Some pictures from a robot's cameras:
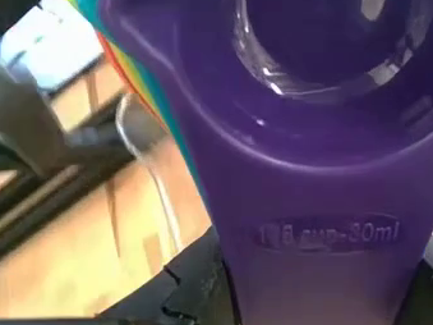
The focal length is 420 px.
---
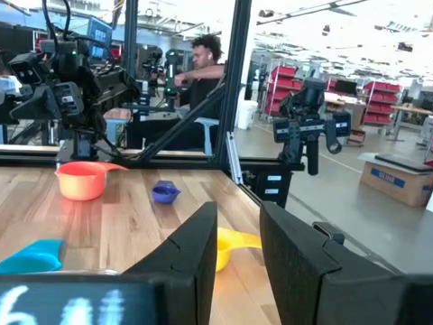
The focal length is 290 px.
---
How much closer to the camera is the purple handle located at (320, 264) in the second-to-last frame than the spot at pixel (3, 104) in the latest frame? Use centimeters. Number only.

43.0

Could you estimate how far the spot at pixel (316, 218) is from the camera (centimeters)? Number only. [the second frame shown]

267.5

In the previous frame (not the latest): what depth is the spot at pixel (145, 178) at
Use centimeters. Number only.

39.3

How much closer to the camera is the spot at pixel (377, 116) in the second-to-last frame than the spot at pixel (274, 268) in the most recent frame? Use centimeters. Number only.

2.5

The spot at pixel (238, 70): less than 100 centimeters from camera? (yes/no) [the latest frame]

yes

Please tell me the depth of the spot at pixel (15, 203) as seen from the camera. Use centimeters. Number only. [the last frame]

50.7

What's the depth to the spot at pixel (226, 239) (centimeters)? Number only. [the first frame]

7.4

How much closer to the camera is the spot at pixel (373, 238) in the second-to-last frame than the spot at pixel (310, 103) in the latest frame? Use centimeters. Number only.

76.6

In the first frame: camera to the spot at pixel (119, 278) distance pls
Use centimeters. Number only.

35.7

